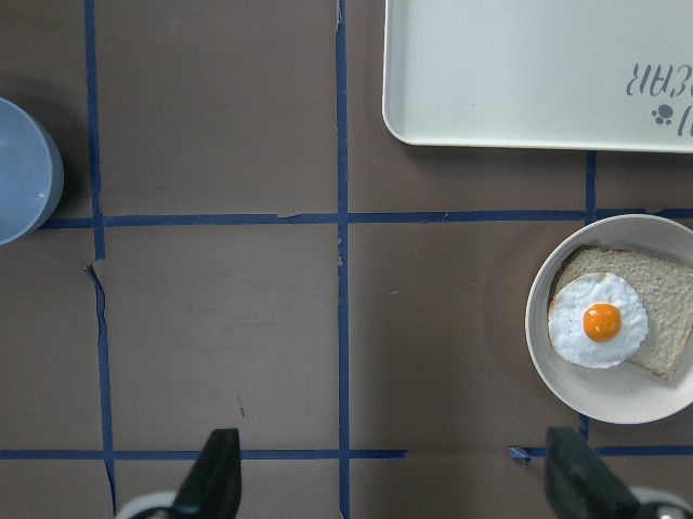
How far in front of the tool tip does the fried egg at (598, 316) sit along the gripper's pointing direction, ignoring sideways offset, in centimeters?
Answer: 30.6 centimeters
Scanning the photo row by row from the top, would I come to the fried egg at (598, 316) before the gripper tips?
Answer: Yep
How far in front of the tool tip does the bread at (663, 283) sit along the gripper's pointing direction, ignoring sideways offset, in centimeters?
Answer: 32.2 centimeters
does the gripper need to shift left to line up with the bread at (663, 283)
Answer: Nope
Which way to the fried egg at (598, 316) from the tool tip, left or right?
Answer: Right
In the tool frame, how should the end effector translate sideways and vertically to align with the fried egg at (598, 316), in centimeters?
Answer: Right 21.6 centimeters / down 2.8 centimeters
